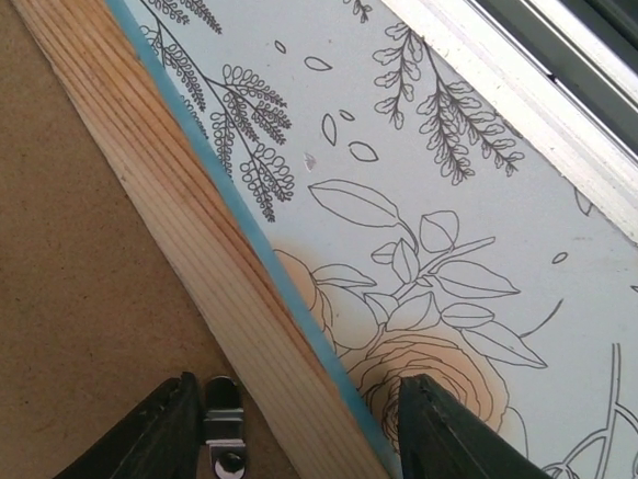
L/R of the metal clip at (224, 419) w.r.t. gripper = Left
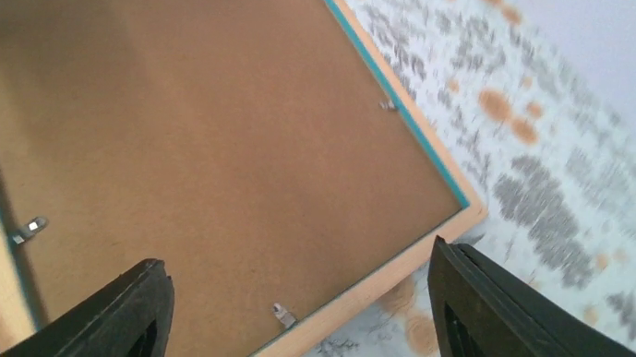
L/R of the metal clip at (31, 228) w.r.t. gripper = Left
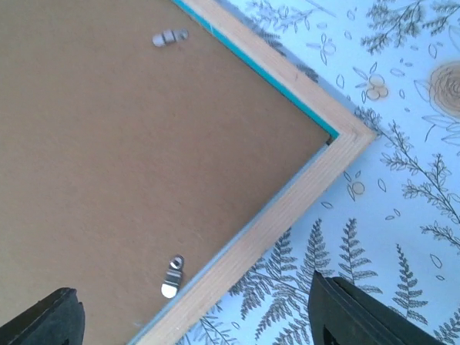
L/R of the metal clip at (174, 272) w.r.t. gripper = Left
